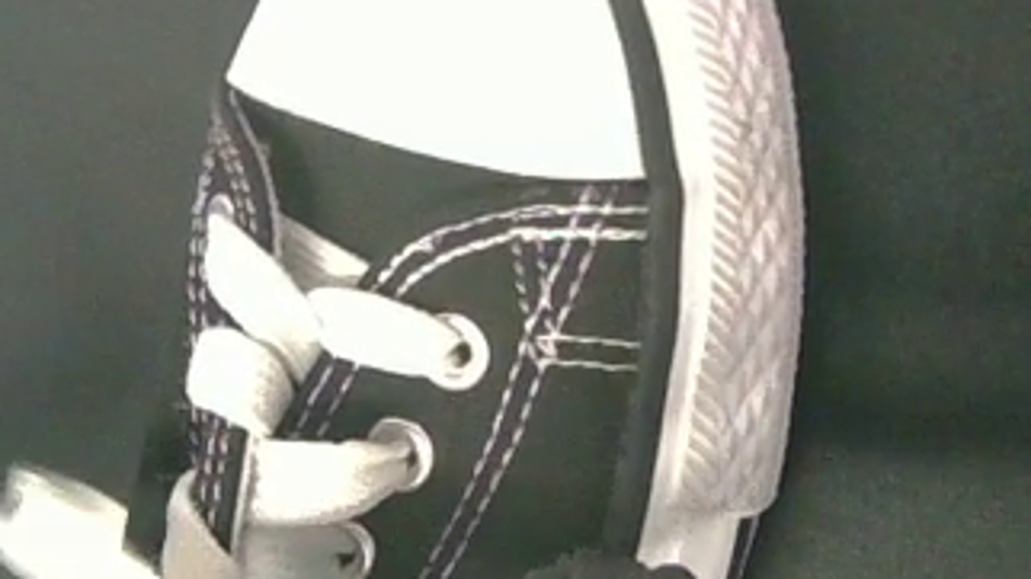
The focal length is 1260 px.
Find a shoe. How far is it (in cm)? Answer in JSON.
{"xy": [494, 295], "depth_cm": 14.7}
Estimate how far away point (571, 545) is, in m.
0.144
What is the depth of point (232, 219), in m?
0.166
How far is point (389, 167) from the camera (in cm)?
15.7
